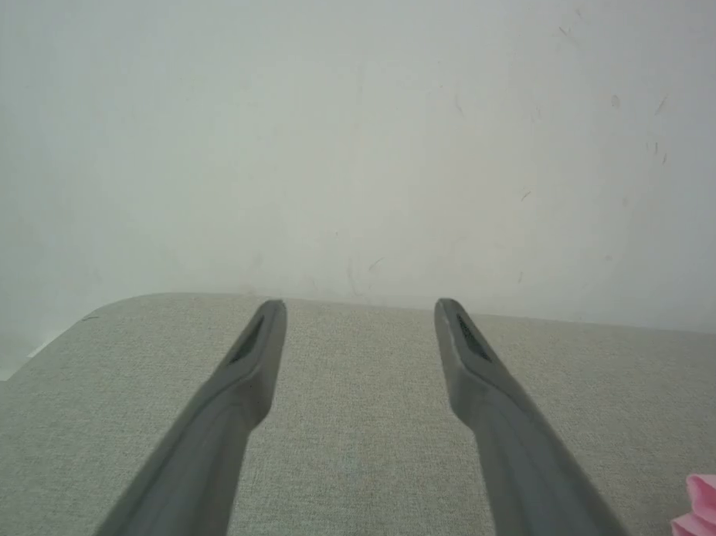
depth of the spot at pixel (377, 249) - 57 cm
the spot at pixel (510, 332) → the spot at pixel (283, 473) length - 28 cm
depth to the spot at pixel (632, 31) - 42 cm
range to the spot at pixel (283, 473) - 24 cm
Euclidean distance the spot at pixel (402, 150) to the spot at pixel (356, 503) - 41 cm
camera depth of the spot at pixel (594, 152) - 49 cm
